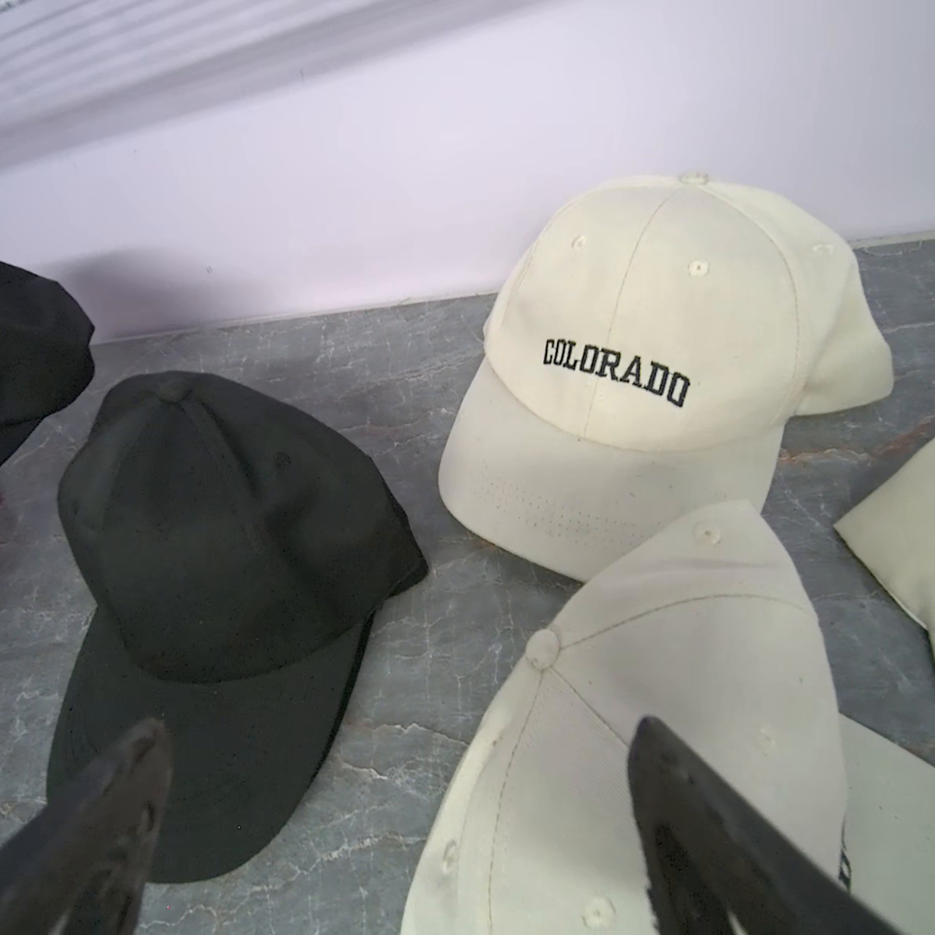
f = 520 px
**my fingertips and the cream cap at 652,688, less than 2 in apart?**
no

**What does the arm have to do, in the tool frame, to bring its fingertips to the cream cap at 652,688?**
3.3 in to the right, 2.0 in down, 2.3 in forward

